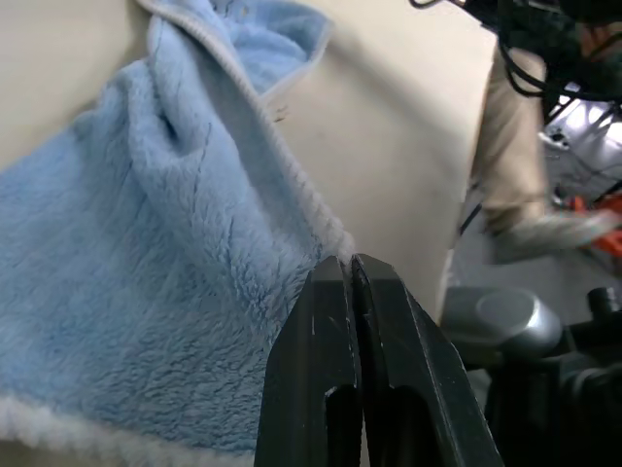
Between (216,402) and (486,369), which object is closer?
(216,402)

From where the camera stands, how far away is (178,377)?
9.7cm

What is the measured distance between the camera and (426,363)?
0.062 m

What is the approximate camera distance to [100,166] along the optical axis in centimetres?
16.8

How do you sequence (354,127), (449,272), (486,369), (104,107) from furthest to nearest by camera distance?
(486,369) → (354,127) → (449,272) → (104,107)

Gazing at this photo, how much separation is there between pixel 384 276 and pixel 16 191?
15.3 centimetres

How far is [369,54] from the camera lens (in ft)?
1.324

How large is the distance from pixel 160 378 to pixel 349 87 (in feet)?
1.018

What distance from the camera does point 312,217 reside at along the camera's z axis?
0.352 ft

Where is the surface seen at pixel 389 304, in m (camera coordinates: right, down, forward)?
(0.015, 0.013, 0.072)

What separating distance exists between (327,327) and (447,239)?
8.19 inches

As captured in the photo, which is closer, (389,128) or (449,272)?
(449,272)

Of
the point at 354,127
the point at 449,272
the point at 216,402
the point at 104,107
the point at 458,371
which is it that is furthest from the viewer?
the point at 354,127

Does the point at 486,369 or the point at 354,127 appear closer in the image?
the point at 354,127

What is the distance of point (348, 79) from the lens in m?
0.354

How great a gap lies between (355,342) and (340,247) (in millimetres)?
32

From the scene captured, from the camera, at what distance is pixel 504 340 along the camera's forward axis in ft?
1.305

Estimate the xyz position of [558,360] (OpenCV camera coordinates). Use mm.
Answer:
(227, 114, 348)

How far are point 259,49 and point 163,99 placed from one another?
171mm

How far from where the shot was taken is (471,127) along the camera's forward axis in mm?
381

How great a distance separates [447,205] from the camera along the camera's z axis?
0.281m

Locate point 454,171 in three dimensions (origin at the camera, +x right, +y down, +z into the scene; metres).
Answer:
(0.118, -0.053, 0.316)

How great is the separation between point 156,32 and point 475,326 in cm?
40.7
